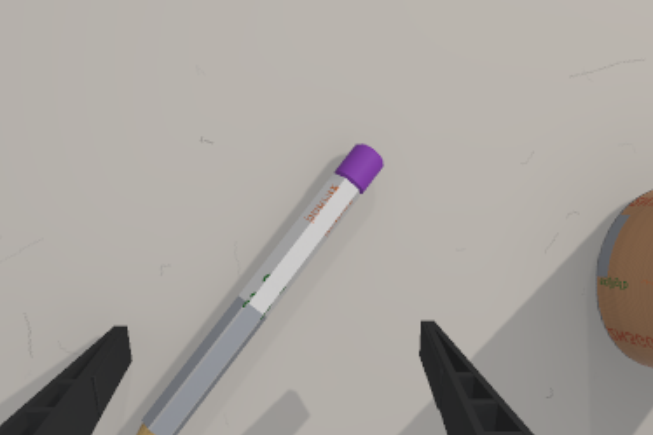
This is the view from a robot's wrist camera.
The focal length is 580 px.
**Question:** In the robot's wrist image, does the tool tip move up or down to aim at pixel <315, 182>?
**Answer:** Up.

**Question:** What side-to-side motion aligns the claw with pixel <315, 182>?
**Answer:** 1.1 centimeters right.

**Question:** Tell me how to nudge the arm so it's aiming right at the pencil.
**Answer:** 0.7 centimeters left and 0.7 centimeters up.

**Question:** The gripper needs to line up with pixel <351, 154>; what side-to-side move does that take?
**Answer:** 2.2 centimeters right.

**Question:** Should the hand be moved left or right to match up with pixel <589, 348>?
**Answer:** Right.

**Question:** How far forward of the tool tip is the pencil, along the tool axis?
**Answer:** ~0.5 centimeters.

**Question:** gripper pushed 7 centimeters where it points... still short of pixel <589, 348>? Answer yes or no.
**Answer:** No.

